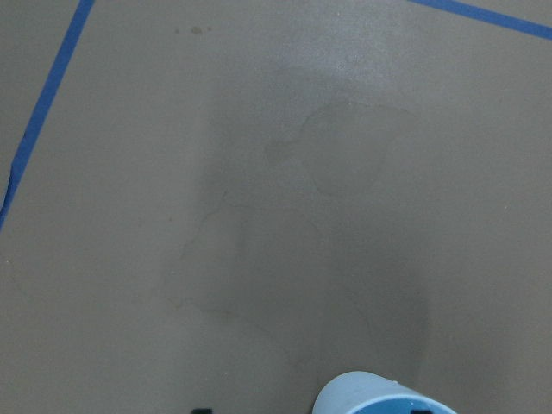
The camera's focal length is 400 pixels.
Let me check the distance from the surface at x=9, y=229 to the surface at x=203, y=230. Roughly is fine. roughly 0.13 metres
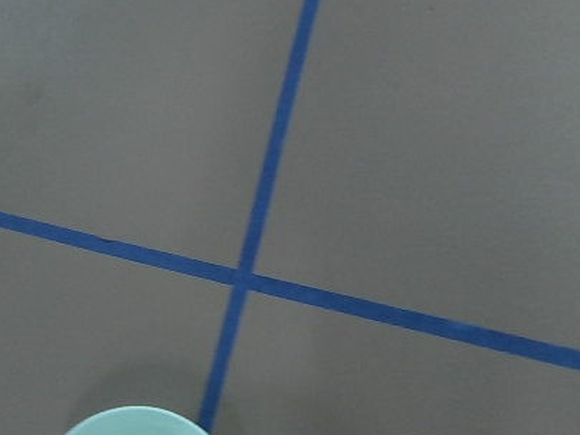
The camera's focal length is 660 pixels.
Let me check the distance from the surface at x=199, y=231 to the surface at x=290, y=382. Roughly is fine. roughly 0.11 metres
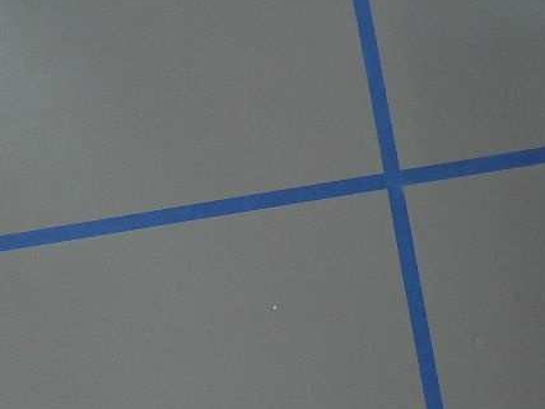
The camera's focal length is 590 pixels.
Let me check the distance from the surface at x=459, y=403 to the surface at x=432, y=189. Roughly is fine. roughly 0.13 metres
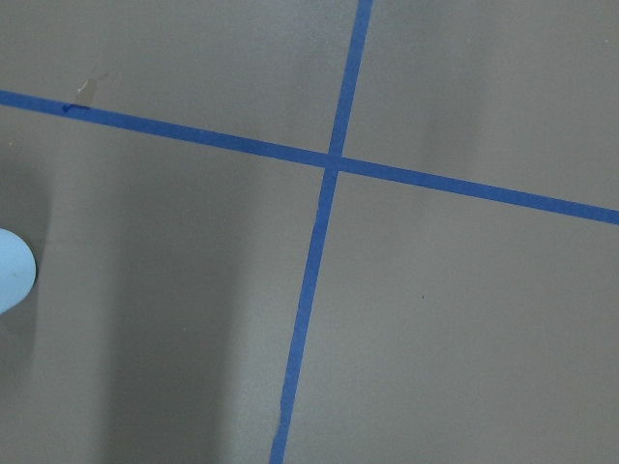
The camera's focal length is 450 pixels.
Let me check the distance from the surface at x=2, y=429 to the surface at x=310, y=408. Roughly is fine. roughly 0.23 metres
